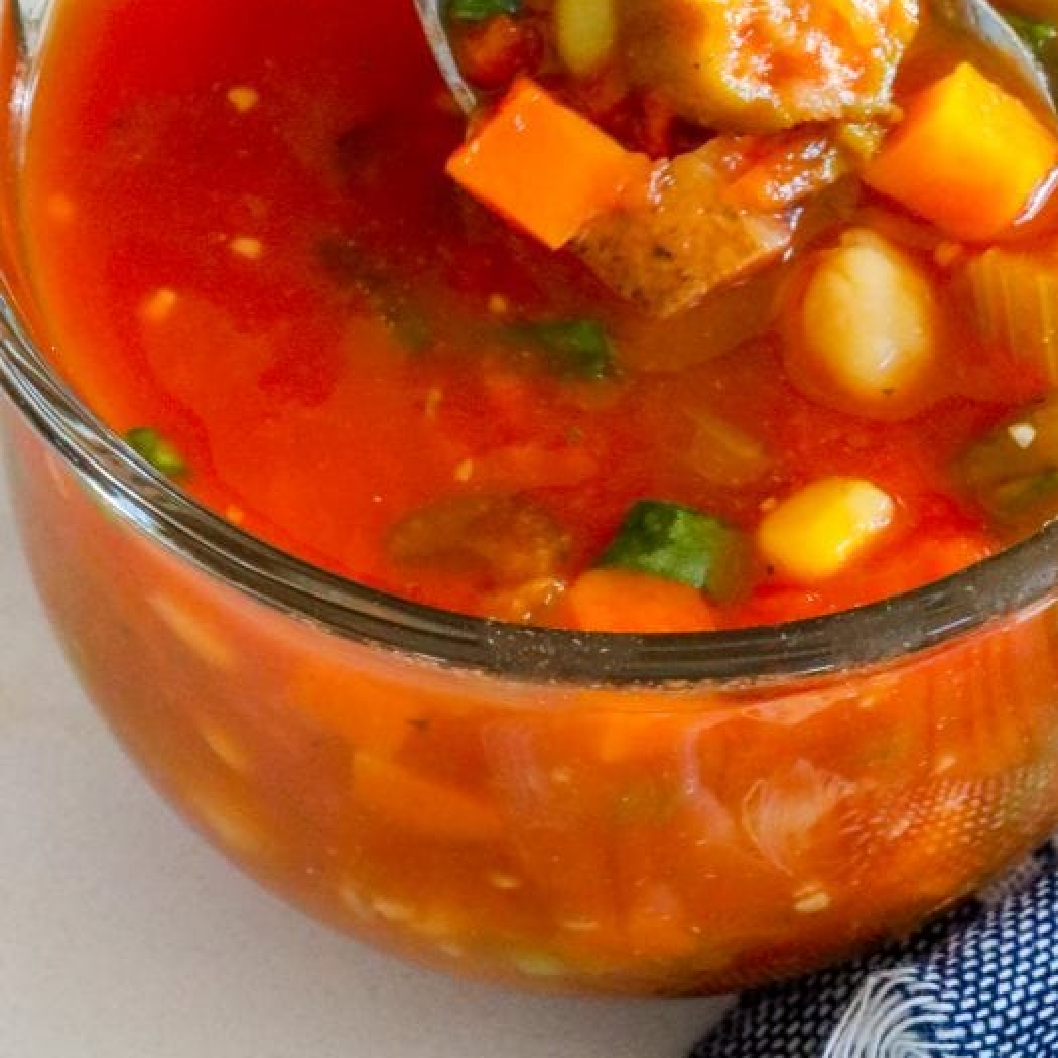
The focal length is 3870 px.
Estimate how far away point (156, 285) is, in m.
0.340
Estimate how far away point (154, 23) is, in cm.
36.0
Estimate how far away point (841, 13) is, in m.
0.338
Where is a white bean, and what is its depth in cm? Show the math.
Pixel: (865, 319)
Opposite edges: (861, 402), (869, 228)
Size in pixels = sqrt((869 - 861)**2 + (402 - 228)**2) = 174 px
Actual size ~ 1.5 cm
Depth = focal length * actual size / size in pixels = 3870 * 1.5 / 174 = 33.4 cm
